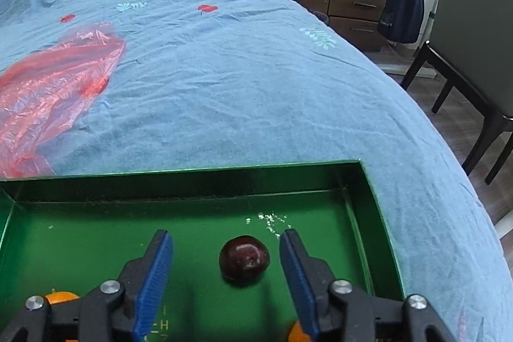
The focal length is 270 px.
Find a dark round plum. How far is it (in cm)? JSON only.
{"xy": [244, 258], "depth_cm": 14.1}
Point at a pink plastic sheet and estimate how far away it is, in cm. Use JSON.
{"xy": [51, 88], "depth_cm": 28.5}
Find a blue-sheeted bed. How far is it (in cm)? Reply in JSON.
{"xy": [189, 57], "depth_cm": 32.1}
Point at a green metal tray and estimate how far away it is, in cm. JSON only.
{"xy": [164, 188], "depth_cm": 18.2}
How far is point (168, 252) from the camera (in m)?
0.115
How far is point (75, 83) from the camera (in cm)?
28.8
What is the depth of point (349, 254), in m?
0.160
